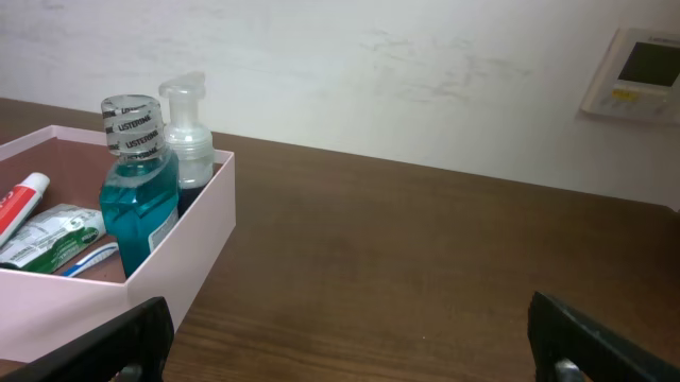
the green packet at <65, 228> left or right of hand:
Left.
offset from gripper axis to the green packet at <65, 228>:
0.249 m left, then 0.091 m down.
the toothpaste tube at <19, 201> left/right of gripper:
Left.
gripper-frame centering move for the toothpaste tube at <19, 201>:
0.274 m left, then 0.060 m down.
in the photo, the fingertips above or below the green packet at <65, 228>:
Below.
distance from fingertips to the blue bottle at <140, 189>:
0.169 m.
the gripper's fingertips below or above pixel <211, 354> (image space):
Above.
